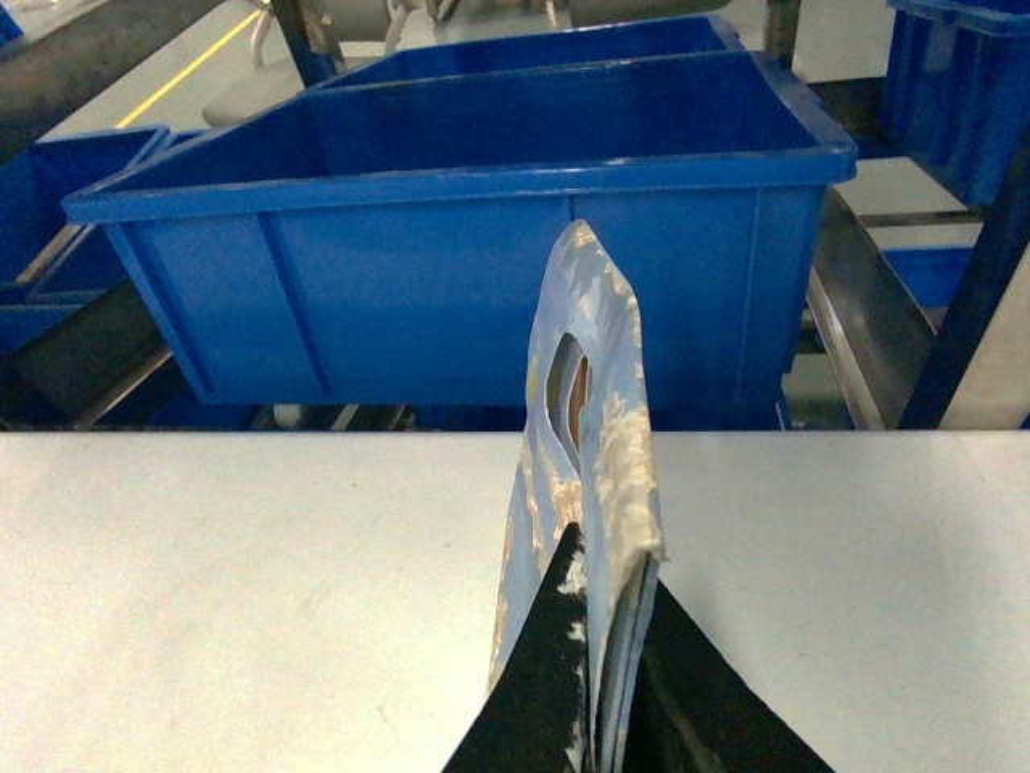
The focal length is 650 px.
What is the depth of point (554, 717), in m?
0.06
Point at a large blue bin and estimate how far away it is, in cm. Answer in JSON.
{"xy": [345, 248], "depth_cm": 39.1}
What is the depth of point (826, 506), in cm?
32.1
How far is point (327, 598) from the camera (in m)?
0.33
